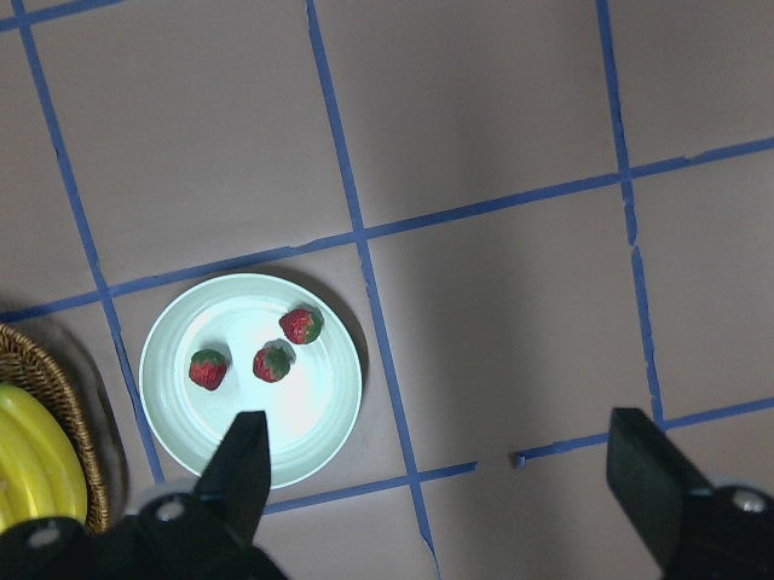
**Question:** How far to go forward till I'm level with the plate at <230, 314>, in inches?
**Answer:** Approximately 13.4 in

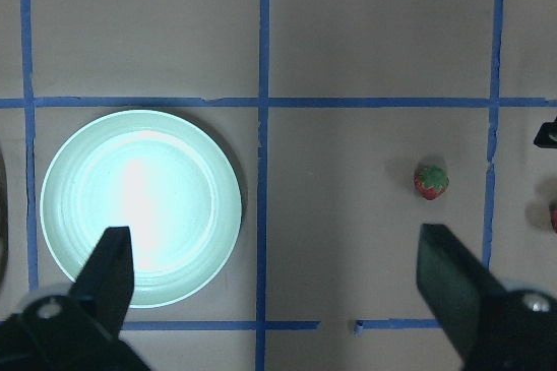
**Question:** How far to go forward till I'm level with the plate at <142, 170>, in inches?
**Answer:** Approximately 12.3 in

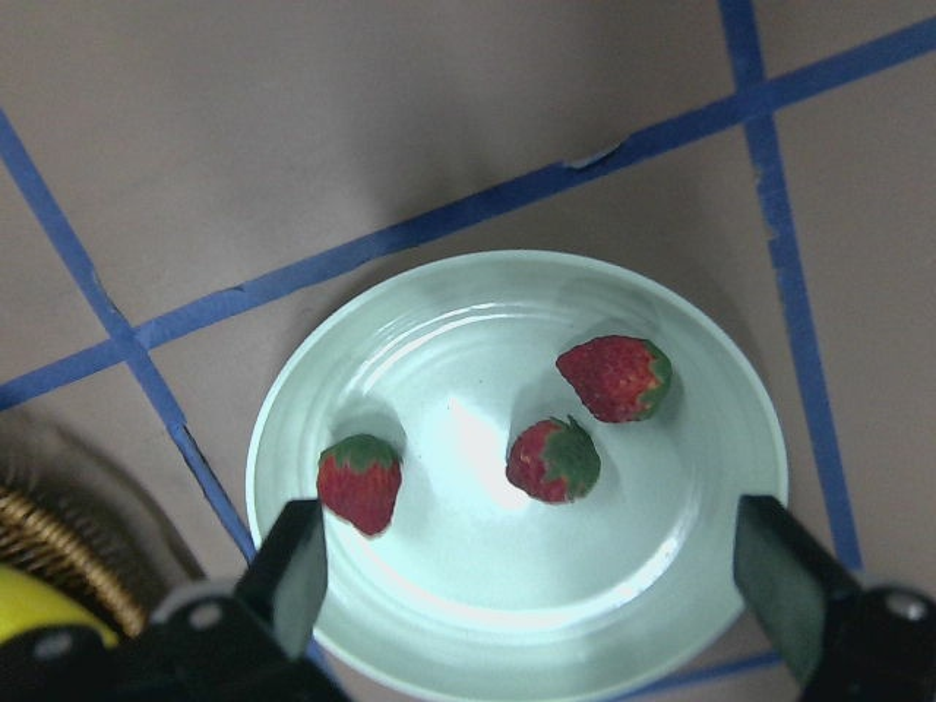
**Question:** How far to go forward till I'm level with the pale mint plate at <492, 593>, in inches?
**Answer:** Approximately 4.4 in

